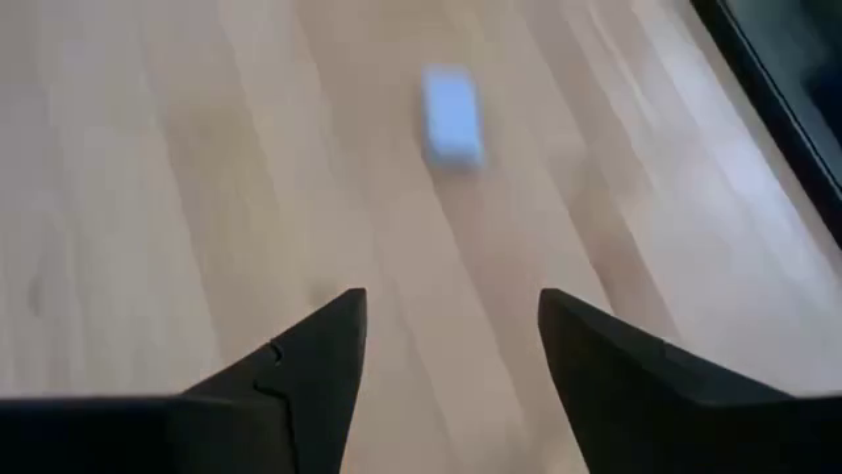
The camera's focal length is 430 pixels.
(1) In the approach direction, what's the distance between the fingertips and the light blue block, in cm?
Solution: 19.0cm.
(2) As viewed from the wrist camera, by how much is the light blue block above or below the gripper's line, in cm?
Solution: Up 2.1cm.
